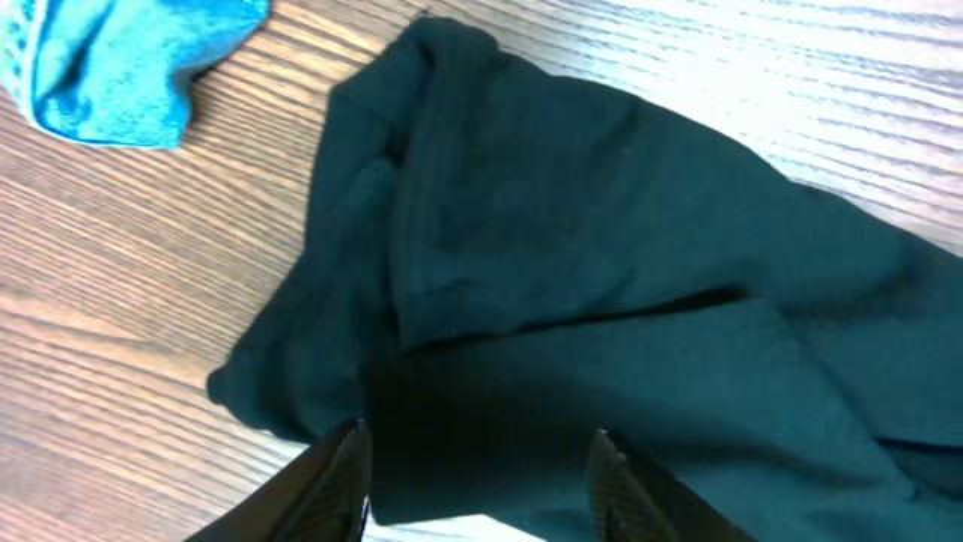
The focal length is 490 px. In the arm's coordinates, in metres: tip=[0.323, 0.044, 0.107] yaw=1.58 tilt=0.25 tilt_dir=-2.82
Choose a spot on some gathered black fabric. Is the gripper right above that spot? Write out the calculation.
Gathered black fabric: pixel (569, 276)
Spot straight below the gripper: (500, 303)
Error right in the image ≈ 0.026 m
Error up in the image ≈ 0.012 m
Image right, in the arm's axes = (cos(yaw), sin(yaw)) = (cos(1.58), sin(1.58)) = (-0.009, 1.000)
Image up, in the arm's axes = (-sin(yaw), cos(yaw)) = (-1.000, -0.009)
Move = error right × image right + error up × image up = 0.026 × (-0.009, 1.000) + 0.012 × (-1.000, -0.009) = (-0.012, 0.026) m
Target = tip + move = (0.323, 0.044) + (-0.012, 0.026) = (0.311, 0.070) m
Length of the move = √((-0.012)² + 0.026²) = 0.029 m
Lined up (within 0.02 m)? 0.029 ≥ 0.02, so no
